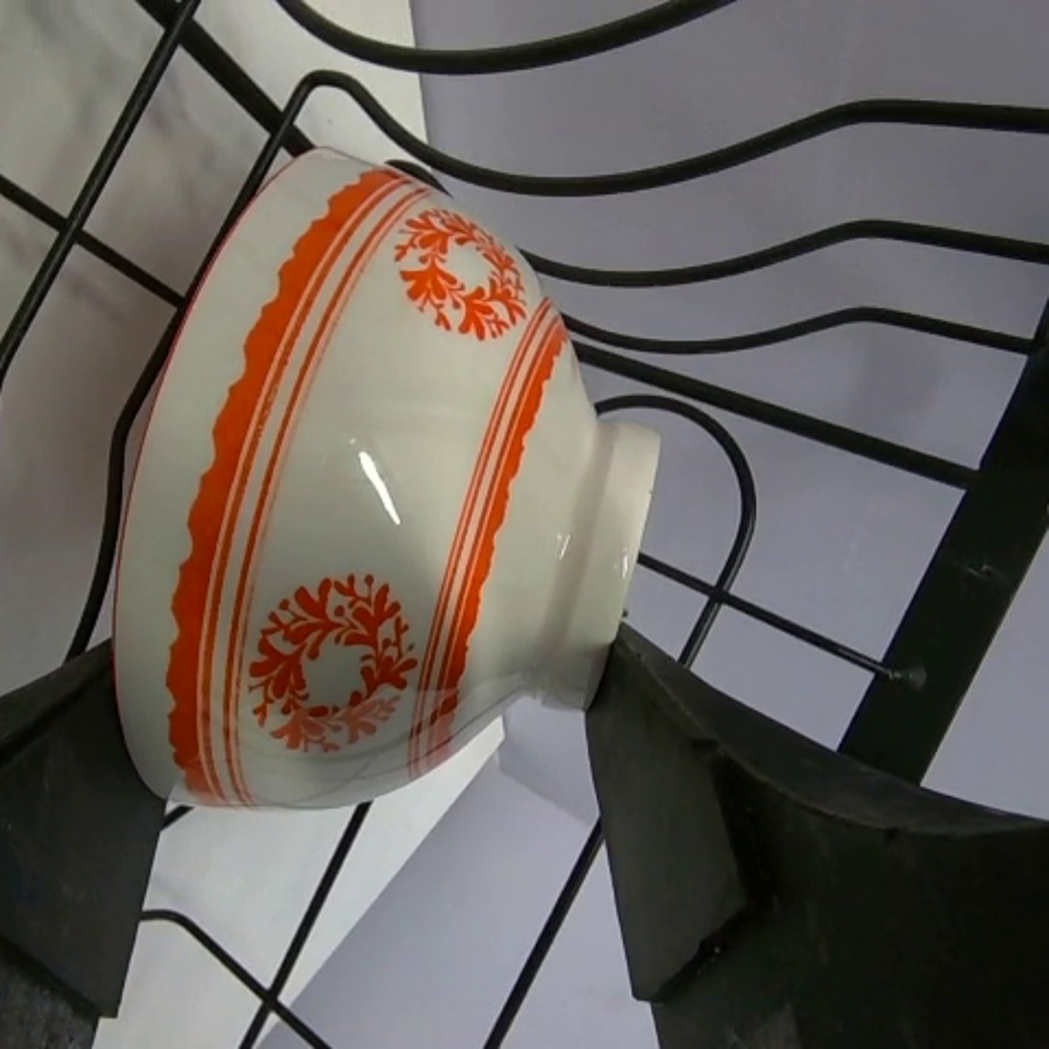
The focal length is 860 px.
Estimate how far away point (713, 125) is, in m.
0.17
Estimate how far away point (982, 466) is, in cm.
16.5
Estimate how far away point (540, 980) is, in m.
0.38
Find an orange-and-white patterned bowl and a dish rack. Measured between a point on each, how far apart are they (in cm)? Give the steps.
Orange-and-white patterned bowl: pixel (383, 529), depth ≈ 9.4 cm
Dish rack: pixel (1015, 490), depth ≈ 16.1 cm
Difference across the image ≈ 11.7 cm
Depth difference = 16.1 - 9.4 = 6.7 cm
Straight-line distance = sqrt(difference across the image^2 + depth difference^2) = sqrt(11.7^2 + 6.7^2) = 13.5 cm
